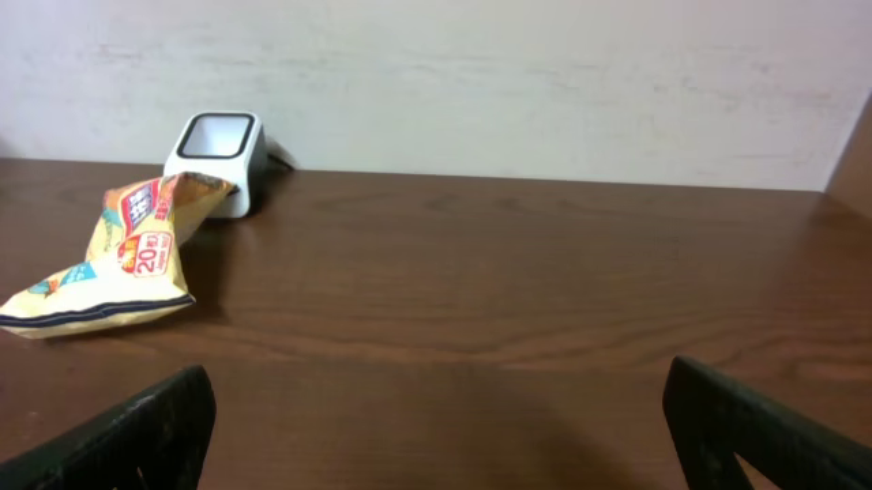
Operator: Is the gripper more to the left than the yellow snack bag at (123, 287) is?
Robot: no
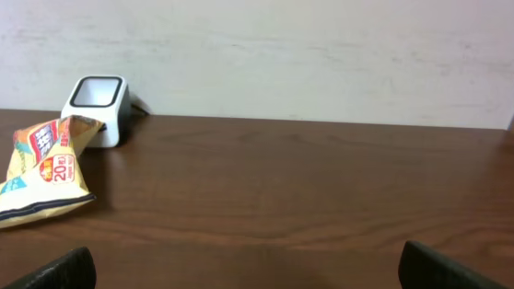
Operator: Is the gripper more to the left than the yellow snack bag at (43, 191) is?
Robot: no
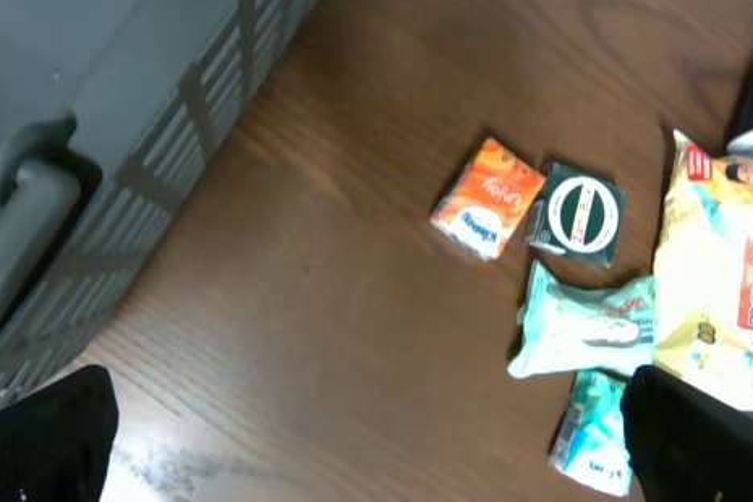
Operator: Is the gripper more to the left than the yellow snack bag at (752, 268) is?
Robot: yes
